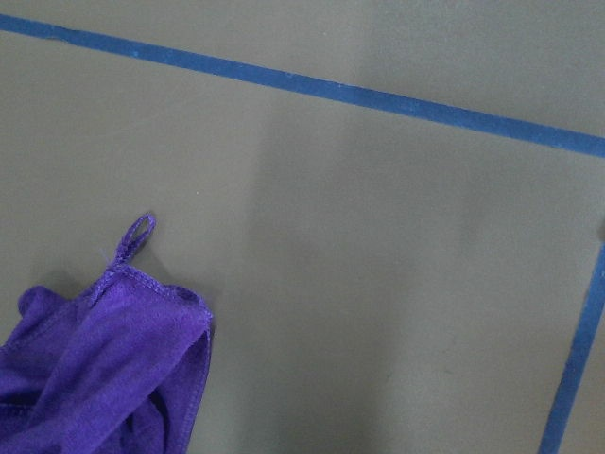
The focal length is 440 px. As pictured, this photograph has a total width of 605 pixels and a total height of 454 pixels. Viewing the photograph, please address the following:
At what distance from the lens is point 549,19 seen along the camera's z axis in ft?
0.756

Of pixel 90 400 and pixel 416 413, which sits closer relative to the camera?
pixel 90 400

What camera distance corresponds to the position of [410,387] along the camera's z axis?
0.252 metres

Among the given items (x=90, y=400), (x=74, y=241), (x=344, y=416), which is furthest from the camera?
(x=74, y=241)

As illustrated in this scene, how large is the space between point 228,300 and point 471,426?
0.158 m

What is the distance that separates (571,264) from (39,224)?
1.056 feet

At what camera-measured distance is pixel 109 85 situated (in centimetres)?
27.3

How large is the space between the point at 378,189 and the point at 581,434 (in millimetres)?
174

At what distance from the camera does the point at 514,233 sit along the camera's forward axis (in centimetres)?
23.8

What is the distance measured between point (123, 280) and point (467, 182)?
8.12 inches

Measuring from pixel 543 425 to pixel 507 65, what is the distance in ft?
0.649

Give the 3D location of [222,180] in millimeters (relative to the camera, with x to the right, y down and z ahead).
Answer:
(-49, -27, 264)

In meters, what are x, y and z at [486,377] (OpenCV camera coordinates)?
(0.102, 0.085, 0.245)

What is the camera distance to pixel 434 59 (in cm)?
24.1

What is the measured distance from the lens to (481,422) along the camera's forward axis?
24.6 centimetres

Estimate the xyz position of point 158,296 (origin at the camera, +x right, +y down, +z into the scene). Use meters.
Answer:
(-0.086, 0.042, 0.259)

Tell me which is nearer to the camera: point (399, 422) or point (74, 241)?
point (399, 422)

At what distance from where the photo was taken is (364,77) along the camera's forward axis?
24.7 centimetres

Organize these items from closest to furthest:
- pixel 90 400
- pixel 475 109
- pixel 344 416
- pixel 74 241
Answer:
pixel 90 400 → pixel 475 109 → pixel 344 416 → pixel 74 241

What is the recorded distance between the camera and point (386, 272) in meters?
0.251

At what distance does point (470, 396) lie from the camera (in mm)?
247

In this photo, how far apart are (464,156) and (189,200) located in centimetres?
16.3
